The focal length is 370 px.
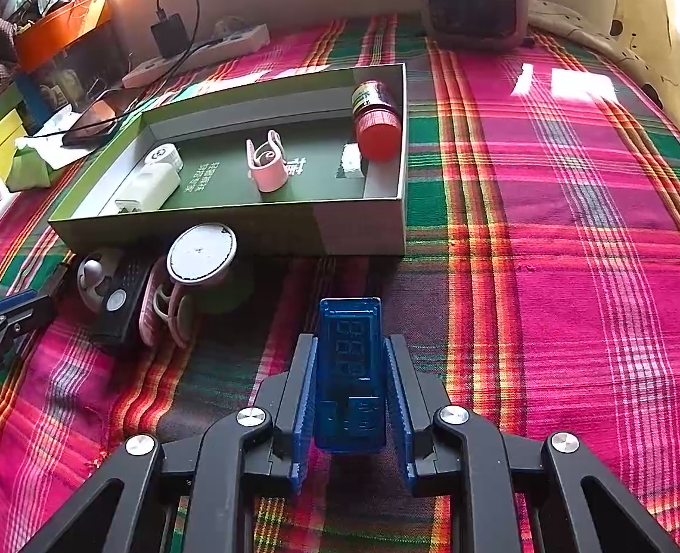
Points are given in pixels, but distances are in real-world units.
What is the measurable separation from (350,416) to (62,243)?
282 mm

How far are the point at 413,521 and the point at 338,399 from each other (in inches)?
2.03

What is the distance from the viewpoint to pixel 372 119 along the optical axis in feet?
0.638

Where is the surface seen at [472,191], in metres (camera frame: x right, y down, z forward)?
(0.073, -0.046, 0.189)

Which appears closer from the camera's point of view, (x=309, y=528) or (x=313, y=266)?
(x=309, y=528)

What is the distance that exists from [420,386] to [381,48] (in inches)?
15.51

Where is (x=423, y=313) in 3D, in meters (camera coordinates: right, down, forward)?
(0.035, 0.016, 0.151)

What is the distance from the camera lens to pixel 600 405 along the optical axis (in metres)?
0.108

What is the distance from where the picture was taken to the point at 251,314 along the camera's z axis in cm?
16.9

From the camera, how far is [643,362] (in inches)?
4.39

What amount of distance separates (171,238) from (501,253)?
6.65 inches

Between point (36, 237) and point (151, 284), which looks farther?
point (36, 237)

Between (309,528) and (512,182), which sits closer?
(309,528)

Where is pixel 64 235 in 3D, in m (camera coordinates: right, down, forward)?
(-0.198, -0.026, 0.207)

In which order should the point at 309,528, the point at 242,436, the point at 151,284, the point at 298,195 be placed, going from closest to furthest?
the point at 242,436 < the point at 309,528 < the point at 151,284 < the point at 298,195

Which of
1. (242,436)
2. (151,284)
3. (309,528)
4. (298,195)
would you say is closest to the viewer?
(242,436)

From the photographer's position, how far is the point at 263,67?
0.383 metres

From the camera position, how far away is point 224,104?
27.1 centimetres

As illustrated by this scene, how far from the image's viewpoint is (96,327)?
154mm

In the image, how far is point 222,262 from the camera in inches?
5.87

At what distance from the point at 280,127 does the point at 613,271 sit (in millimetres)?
246

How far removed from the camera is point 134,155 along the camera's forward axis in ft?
0.932

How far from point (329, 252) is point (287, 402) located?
0.331 ft
